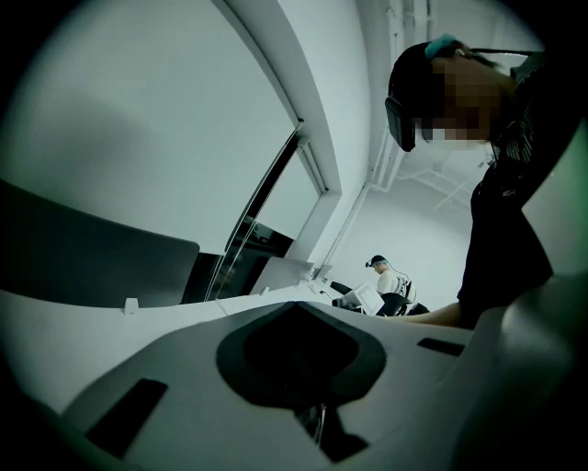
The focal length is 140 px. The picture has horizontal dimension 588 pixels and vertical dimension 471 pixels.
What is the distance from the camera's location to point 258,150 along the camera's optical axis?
22.04 inches

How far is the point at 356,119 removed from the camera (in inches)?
34.08

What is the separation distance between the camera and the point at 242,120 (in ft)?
1.40

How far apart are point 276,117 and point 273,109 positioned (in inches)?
1.64

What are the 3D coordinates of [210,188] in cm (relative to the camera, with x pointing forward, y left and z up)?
(46.9, 31.4, 18.4)

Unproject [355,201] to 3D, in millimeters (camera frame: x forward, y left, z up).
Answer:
(2272, -1071, 619)

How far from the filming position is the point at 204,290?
71.2cm

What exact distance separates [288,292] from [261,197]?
69.1 cm

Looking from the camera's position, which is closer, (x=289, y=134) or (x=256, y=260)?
(x=289, y=134)

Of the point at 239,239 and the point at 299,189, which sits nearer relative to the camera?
the point at 239,239

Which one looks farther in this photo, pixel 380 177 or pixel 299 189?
pixel 380 177

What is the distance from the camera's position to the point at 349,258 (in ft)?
8.01

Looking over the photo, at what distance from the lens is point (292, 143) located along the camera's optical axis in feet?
2.66

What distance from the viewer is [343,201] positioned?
149.2 cm

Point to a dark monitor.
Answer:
(93, 268)

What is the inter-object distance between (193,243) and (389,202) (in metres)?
3.01

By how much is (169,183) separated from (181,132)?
16.2 cm

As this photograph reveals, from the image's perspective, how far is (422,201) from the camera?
211.4 cm
